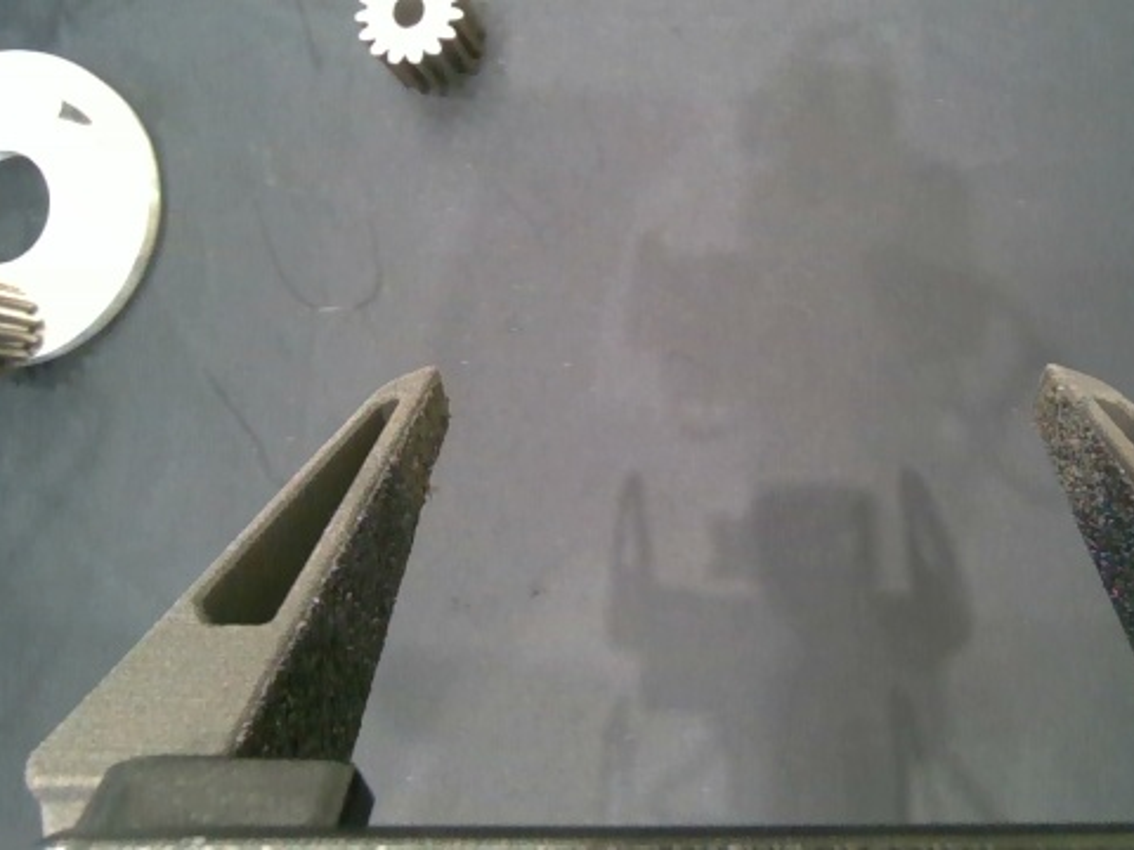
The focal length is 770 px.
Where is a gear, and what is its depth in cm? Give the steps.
Location: (435, 50)
Endpoints: (369, 46), (480, 46)
Apparent size = 480 - 369 = 111 px
Real size ≈ 4.2 cm
Distance = focal length * real size / apparent size = 770 * 4.2 / 111 = 29.1 cm
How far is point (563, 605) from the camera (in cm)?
29.1
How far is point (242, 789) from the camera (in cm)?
6.3
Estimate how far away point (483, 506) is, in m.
0.298
